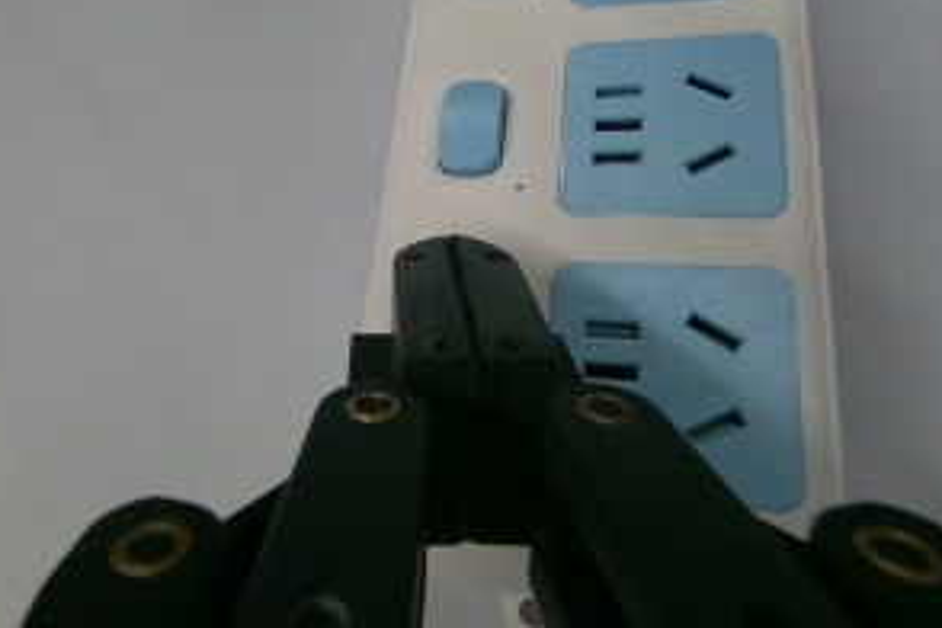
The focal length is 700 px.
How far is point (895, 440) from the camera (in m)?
0.113
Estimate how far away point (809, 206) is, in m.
0.103
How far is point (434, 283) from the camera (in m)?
0.087
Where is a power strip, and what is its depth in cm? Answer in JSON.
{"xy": [607, 132], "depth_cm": 11.7}
